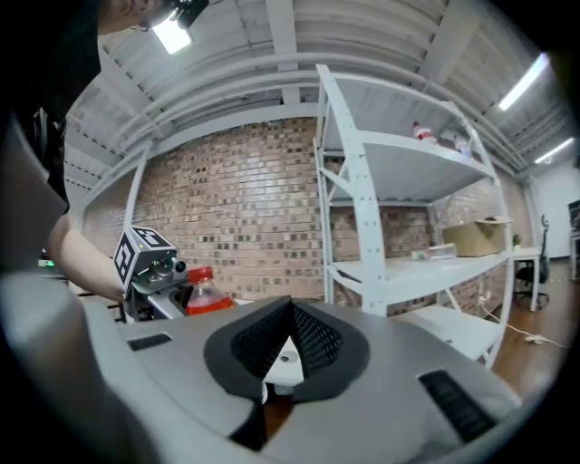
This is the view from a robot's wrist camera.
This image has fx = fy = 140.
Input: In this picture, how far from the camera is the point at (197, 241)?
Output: 1034 mm
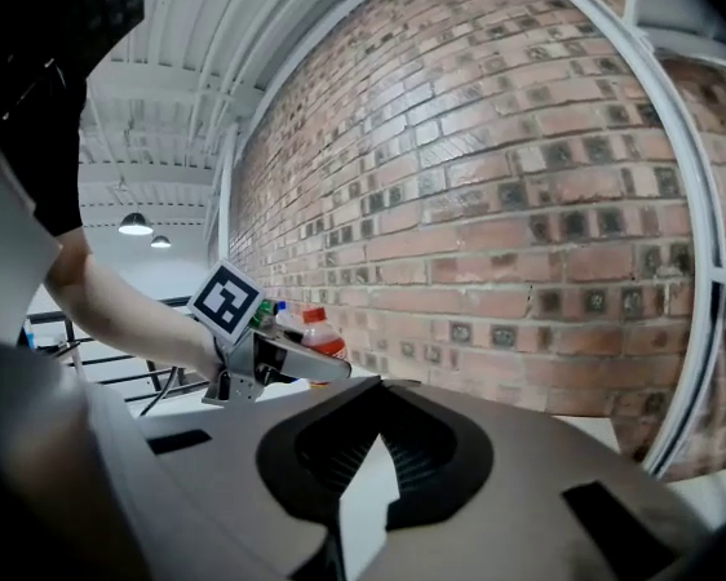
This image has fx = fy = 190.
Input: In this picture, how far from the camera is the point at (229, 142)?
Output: 1353 mm
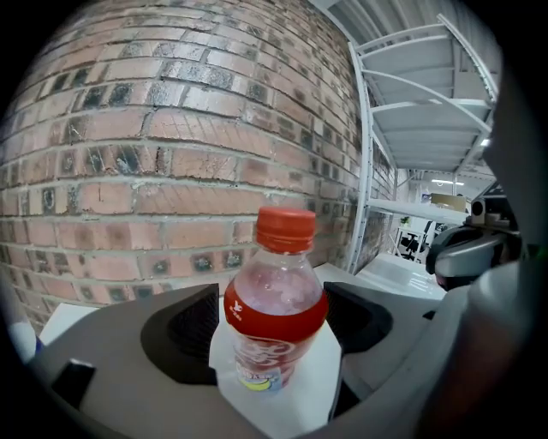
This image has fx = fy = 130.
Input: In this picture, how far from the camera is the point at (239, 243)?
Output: 263 mm
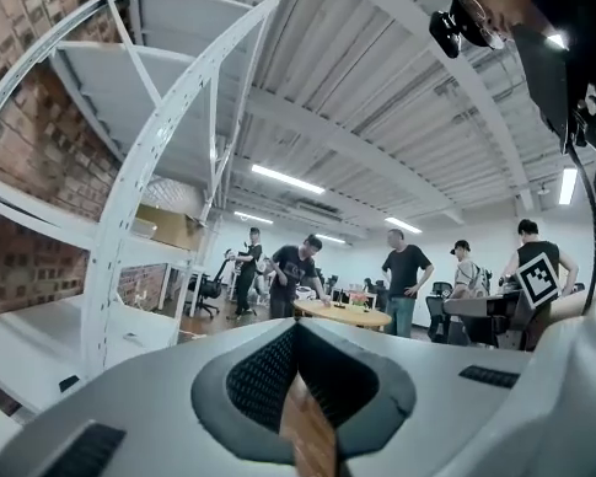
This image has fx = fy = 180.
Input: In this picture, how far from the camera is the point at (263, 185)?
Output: 4288 mm
